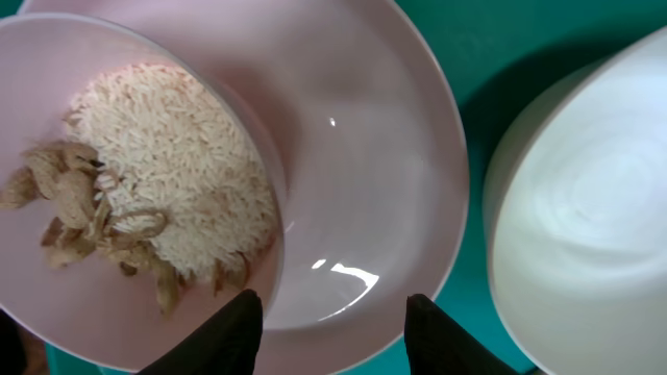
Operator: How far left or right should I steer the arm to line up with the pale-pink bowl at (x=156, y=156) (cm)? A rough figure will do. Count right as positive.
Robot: -7
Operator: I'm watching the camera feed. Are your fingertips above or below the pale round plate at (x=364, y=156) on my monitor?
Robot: below
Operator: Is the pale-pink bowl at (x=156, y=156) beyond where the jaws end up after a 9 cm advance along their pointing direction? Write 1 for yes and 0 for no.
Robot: 0
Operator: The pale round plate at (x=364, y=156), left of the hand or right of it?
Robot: right
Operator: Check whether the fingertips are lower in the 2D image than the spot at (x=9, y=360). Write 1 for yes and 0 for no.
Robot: 0
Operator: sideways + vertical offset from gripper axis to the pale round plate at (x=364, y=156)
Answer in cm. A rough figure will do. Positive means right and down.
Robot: [1, -2]
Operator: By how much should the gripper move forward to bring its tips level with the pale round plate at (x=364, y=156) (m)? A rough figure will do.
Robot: 0.06
